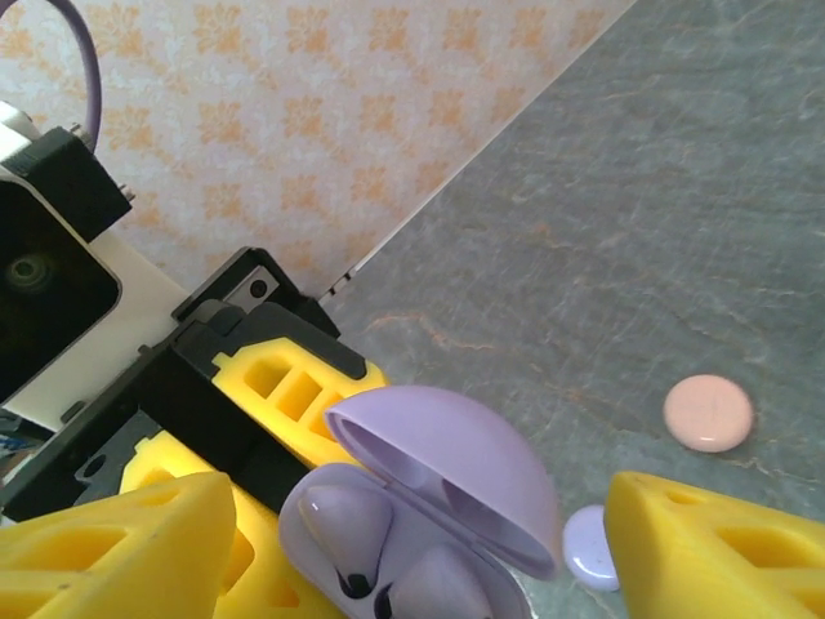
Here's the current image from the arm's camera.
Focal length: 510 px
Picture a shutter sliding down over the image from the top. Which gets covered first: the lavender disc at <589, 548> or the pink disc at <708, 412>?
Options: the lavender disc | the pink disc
the pink disc
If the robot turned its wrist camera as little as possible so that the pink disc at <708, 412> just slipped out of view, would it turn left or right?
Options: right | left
left
